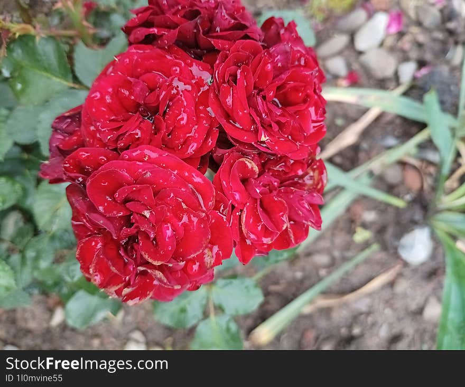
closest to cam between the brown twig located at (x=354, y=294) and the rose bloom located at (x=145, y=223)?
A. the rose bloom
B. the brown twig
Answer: A. the rose bloom
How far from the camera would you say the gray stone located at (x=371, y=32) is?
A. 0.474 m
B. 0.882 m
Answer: A. 0.474 m
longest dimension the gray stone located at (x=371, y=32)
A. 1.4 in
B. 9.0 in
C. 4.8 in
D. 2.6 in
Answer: A. 1.4 in
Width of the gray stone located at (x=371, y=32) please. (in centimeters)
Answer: 1.9 cm
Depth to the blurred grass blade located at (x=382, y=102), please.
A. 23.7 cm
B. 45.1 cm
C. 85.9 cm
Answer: B. 45.1 cm
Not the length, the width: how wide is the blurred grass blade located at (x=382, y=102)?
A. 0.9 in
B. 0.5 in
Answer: B. 0.5 in
